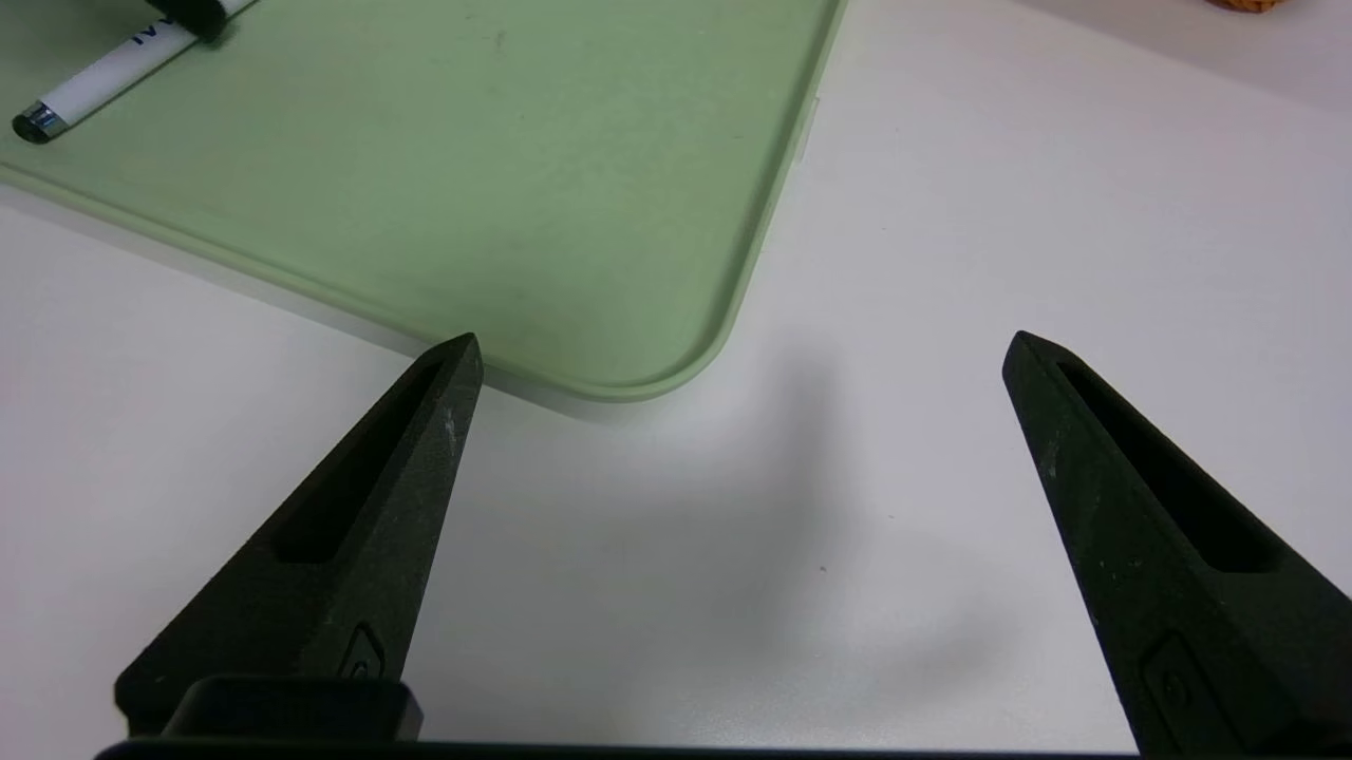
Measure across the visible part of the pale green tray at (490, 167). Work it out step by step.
True span: about 21.0 cm
Opposite edges: (56, 199), (774, 199)
Span in the image = 774 - 56 = 718 px
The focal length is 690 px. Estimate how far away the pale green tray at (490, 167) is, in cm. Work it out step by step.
Depth = focal length * true span / span in the image = 690 * 21.0 / 718 = 20.2 cm
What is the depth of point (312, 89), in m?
0.22
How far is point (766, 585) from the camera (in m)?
0.19
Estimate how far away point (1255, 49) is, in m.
0.28
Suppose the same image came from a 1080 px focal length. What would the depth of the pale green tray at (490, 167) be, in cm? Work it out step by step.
Depth = focal length * true span / span in the image = 1080 * 21.0 / 718 = 31.6 cm
